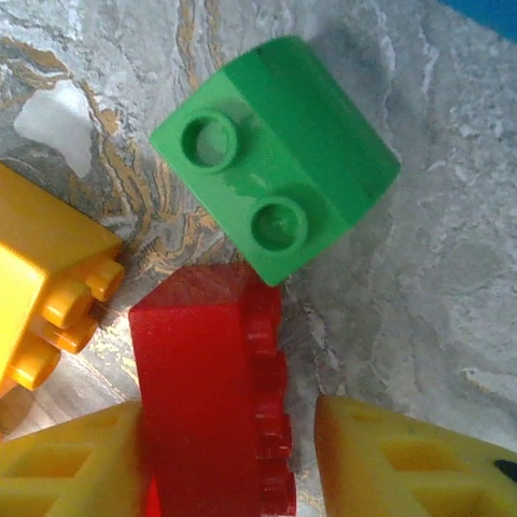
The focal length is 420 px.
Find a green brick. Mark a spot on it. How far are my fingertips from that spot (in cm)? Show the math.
Where the fingertips would meet: at (235, 418), depth: about 9.3 cm
Green brick: at (270, 145), depth: about 6.3 cm
Forward = object depth - fingertip depth = 6.3 - 9.3 = -3.0 cm
Right of the fingertips: about 0.5 cm
Down from the fingertips: about -5.2 cm
Straight-line distance = sqrt(forward^2 + right^2 + down^2) = sqrt((-3.0)^2 + 0.5^2 + (-5.2)^2) = 6.0 cm
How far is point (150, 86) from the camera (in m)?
0.093
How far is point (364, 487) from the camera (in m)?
0.061
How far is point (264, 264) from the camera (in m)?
0.067
